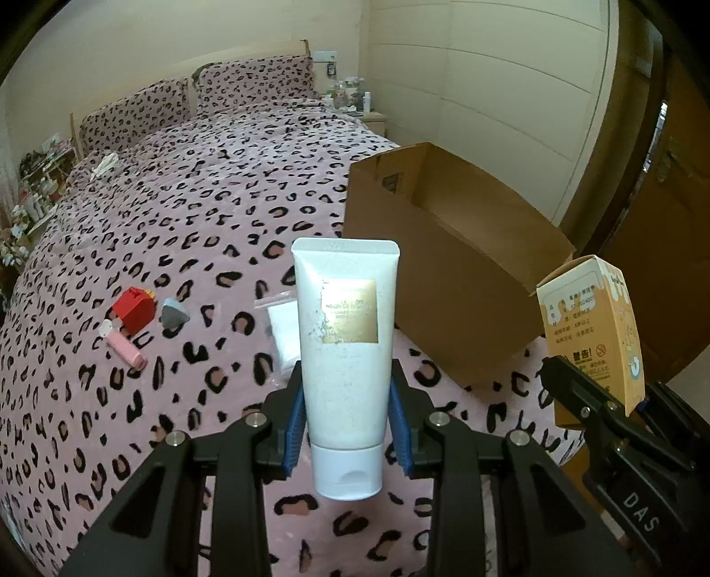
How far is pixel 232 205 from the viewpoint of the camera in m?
0.495

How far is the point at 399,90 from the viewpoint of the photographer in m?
1.307

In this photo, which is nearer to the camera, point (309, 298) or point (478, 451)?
point (478, 451)

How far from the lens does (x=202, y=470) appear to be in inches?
2.47

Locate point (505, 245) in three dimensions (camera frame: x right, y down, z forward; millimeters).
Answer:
(201, -65, 302)

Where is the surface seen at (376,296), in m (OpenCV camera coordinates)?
(0.011, 0.000, 0.102)

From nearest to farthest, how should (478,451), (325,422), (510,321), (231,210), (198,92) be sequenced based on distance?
(478,451) → (325,422) → (510,321) → (231,210) → (198,92)

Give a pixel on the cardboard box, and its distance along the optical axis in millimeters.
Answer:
(443, 266), 220 millimeters

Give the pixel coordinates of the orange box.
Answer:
(589, 333)

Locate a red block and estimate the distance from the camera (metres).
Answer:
(133, 310), 0.290 metres

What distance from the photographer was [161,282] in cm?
36.1

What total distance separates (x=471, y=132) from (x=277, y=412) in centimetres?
138.0

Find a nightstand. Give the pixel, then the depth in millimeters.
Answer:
(372, 116), 1487 millimeters

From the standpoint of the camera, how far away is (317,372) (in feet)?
0.306

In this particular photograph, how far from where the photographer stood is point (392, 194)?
218 mm

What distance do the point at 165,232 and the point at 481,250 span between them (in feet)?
1.823

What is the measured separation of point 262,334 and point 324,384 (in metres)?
0.246

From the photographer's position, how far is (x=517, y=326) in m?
0.189

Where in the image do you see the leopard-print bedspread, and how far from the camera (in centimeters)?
(177,221), 46.7 centimeters

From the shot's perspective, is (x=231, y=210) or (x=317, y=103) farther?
(x=317, y=103)

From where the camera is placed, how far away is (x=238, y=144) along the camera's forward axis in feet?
2.505

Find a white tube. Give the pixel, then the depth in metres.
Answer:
[344, 351], 0.094 metres

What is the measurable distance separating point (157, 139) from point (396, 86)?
139.6cm
